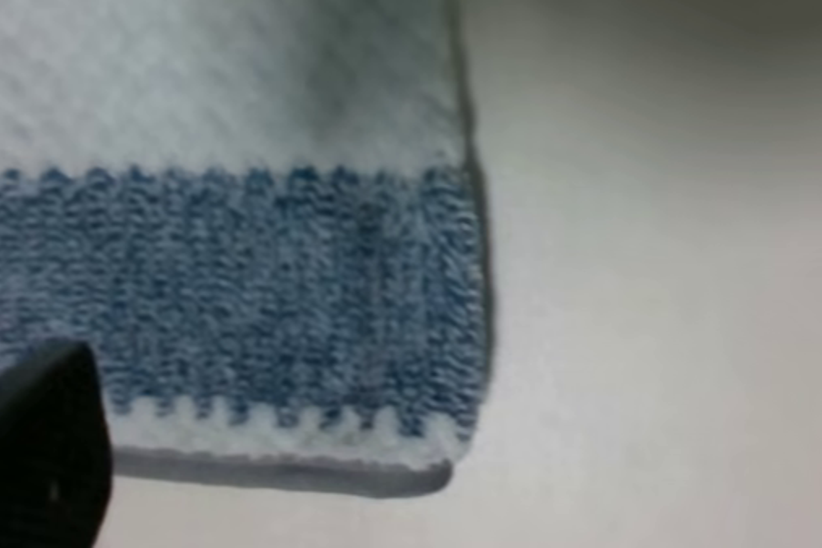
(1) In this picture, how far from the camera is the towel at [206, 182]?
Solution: 180 millimeters
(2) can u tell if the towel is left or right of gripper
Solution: left
